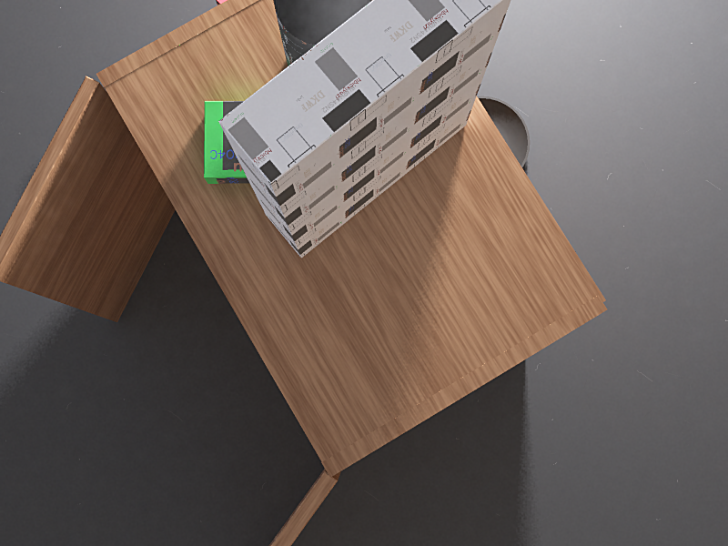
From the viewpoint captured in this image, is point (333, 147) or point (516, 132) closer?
point (333, 147)

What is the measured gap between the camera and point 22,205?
34.81 inches

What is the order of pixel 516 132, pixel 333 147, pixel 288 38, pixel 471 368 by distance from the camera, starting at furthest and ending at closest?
pixel 516 132 > pixel 471 368 > pixel 288 38 > pixel 333 147

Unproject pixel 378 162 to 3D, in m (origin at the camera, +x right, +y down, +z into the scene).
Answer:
(0.011, -0.086, 0.757)

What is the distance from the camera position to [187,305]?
1.320 metres

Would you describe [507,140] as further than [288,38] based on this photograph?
Yes

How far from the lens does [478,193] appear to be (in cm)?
88.6

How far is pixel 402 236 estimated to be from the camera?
88.0 cm

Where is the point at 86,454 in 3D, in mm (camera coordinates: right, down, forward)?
(-366, 240, 1293)

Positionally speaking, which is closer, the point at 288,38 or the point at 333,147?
the point at 333,147

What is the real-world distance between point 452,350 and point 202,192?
267 mm

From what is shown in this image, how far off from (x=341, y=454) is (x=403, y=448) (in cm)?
45.3

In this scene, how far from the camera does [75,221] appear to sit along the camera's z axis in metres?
1.001

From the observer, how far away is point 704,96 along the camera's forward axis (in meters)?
1.361

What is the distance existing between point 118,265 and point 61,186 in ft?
0.952

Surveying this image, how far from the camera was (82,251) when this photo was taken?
1.061 m

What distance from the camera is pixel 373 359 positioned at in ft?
2.838

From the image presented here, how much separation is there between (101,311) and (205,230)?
0.400 m

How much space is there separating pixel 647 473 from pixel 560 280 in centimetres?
52.7

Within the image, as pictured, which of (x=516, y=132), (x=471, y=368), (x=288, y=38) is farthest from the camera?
(x=516, y=132)

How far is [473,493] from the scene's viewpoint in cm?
128.6

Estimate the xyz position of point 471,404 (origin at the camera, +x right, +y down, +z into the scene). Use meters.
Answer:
(0.144, 0.175, 1.302)

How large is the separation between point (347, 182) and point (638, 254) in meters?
0.707
